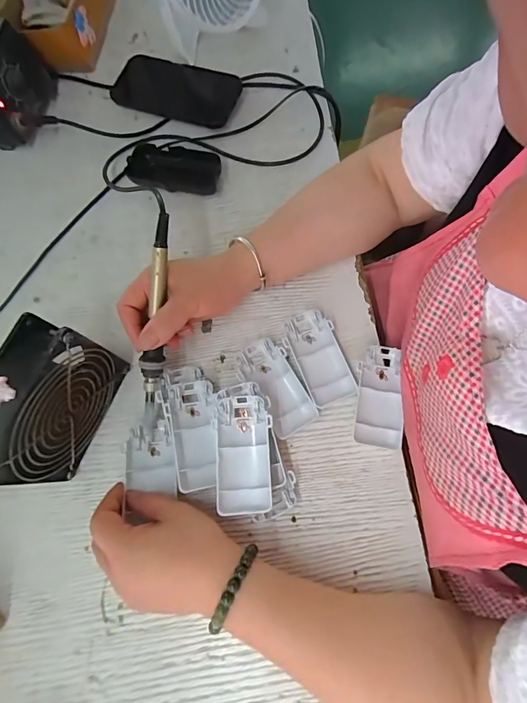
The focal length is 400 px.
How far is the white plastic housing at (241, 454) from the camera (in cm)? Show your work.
Edge pixels: (245, 394), (245, 516)
True size ≈ 10.6 cm
Apparent size = 516 - 394 = 122 px
Distance from the camera = focal length * true size / apparent size = 400 * 10.6 / 122 = 34.8 cm
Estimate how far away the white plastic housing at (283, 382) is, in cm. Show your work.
Edge pixels: (248, 345), (300, 429)
True size ≈ 9.6 cm
Apparent size = sqrt((300 - 248)^2 + (429 - 345)^2) = 99 px
Distance from the camera = focal length * true size / apparent size = 400 * 9.6 / 99 = 38.8 cm
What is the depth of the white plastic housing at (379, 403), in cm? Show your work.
Edge pixels: (385, 347), (377, 447)
True size ≈ 9.6 cm
Apparent size = sqrt((385 - 377)^2 + (447 - 347)^2) = 100 px
Distance from the camera = focal length * true size / apparent size = 400 * 9.6 / 100 = 38.4 cm
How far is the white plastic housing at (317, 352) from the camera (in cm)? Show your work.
Edge pixels: (300, 313), (336, 400)
True size ≈ 9.3 cm
Apparent size = sqrt((336 - 300)^2 + (400 - 313)^2) = 94 px
Distance from the camera = focal length * true size / apparent size = 400 * 9.3 / 94 = 39.6 cm
